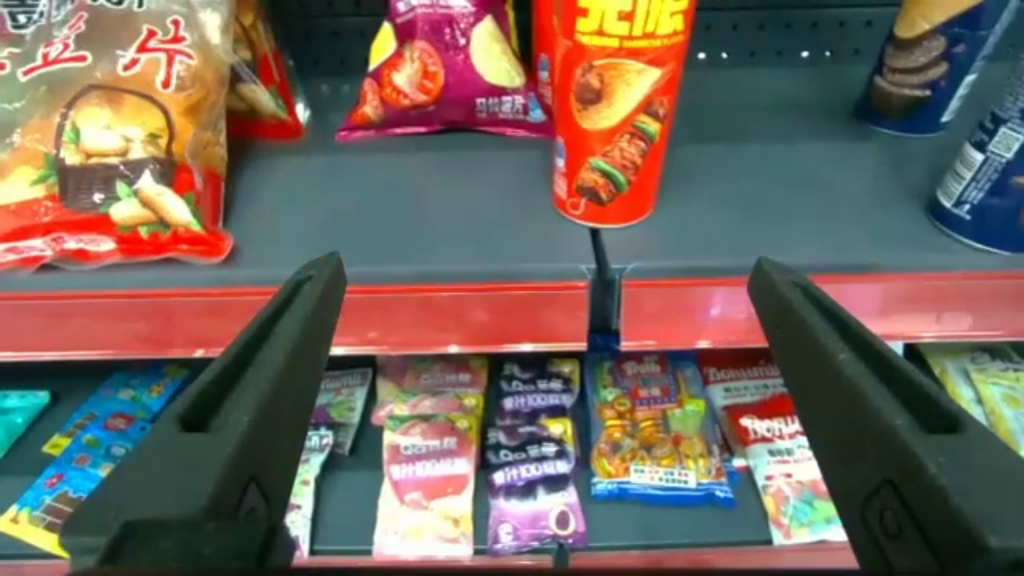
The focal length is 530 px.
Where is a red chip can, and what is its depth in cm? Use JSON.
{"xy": [620, 39], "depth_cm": 24.7}
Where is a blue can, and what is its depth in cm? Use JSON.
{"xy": [948, 31], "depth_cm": 35.3}
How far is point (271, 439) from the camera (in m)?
0.087
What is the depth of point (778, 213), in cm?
32.4
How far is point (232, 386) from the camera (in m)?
0.088
